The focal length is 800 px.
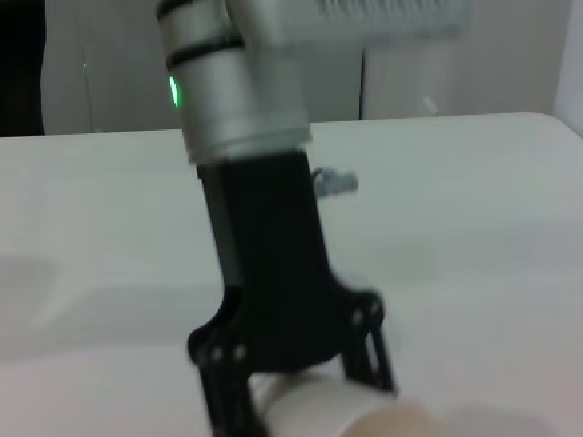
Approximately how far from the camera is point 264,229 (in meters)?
0.314

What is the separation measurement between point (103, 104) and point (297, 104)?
1.477 m

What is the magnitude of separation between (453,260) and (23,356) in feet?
1.025

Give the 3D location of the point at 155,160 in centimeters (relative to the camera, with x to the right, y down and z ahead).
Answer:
(-12.5, -5.3, 73.7)

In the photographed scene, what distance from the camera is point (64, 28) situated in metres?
1.631

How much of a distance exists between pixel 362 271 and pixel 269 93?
304 millimetres

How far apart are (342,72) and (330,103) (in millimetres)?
75

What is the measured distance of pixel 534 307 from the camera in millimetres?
566

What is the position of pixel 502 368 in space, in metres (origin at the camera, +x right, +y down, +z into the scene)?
(0.131, 0.093, 0.508)

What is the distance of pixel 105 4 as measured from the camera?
160.0 centimetres

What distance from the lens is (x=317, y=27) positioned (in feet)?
0.912

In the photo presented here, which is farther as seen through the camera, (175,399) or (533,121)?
(533,121)

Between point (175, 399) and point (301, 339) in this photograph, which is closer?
point (301, 339)

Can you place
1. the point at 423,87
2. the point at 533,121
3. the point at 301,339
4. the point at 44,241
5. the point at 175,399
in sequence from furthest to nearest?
the point at 423,87, the point at 533,121, the point at 44,241, the point at 175,399, the point at 301,339

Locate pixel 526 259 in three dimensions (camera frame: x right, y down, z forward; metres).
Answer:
(0.178, 0.031, 0.618)

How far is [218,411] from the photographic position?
0.315 metres

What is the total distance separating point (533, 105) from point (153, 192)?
57.6cm

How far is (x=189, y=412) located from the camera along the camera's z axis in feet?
1.521

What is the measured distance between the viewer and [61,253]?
0.599m

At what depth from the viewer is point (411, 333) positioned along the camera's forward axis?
0.533 meters

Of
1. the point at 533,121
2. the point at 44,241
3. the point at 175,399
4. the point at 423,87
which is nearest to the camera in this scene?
the point at 175,399

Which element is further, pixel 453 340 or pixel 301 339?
pixel 453 340

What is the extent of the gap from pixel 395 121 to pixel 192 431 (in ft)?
1.546
